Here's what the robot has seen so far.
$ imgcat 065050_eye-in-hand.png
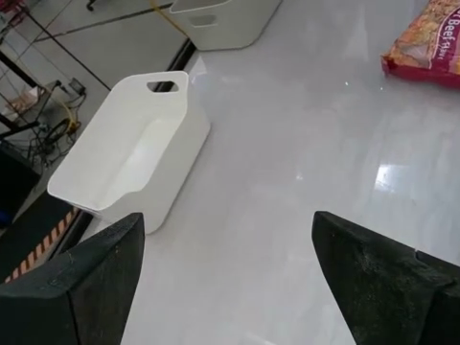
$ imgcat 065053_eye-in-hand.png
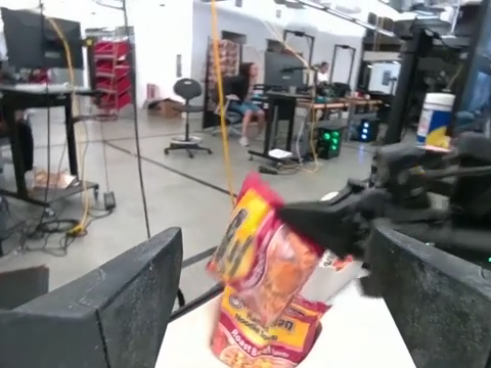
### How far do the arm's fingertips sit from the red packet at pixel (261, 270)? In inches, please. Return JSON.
{"result_in": 9.6}

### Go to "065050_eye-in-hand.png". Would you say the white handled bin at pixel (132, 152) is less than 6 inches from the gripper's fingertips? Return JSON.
{"result": false}

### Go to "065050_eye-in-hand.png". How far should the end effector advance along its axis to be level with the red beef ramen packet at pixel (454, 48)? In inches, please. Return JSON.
{"result_in": 8.0}

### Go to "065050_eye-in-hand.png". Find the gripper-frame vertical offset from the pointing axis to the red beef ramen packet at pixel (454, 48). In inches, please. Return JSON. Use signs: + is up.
{"up_in": 2.7}

